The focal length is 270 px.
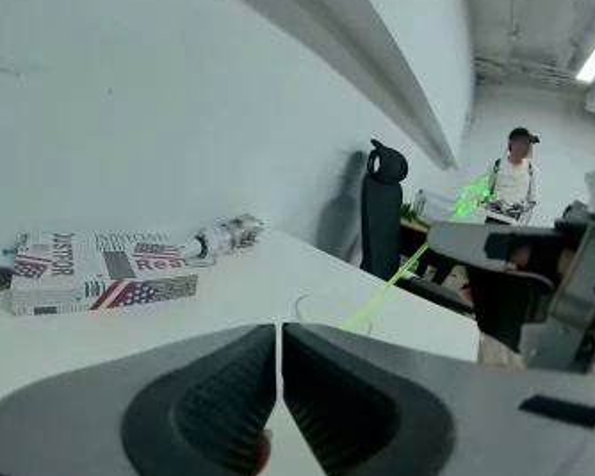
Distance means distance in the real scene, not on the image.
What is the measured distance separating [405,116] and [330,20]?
1.085 m

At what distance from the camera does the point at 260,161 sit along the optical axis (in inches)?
27.94

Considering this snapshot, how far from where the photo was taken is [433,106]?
146.2 cm

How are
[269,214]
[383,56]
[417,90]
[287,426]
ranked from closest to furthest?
[287,426] → [269,214] → [383,56] → [417,90]

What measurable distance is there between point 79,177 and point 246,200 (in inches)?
16.79

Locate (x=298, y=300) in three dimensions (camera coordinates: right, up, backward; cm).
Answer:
(0.2, -10.7, -46.5)

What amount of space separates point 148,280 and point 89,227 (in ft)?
0.654

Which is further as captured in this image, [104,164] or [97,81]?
[104,164]

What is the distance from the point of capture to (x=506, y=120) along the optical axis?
359.5 cm

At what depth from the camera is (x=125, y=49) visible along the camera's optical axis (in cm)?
33.4

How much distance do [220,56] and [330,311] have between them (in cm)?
56.5

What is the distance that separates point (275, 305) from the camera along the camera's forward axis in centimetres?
45.9

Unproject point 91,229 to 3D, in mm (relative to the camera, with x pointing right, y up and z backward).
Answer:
(-377, 3, -418)

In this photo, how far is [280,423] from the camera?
25.3 centimetres

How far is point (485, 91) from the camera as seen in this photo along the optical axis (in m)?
3.668

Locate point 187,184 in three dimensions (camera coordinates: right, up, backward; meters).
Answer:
(-0.243, 0.114, -0.556)

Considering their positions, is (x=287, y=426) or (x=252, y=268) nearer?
(x=287, y=426)

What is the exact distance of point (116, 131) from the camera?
0.387 meters

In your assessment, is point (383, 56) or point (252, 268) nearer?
point (252, 268)

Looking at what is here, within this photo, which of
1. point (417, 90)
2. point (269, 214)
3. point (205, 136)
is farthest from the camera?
point (417, 90)

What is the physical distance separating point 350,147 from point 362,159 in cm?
17.5

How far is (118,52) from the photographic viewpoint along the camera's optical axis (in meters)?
0.328

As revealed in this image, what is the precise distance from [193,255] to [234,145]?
292mm
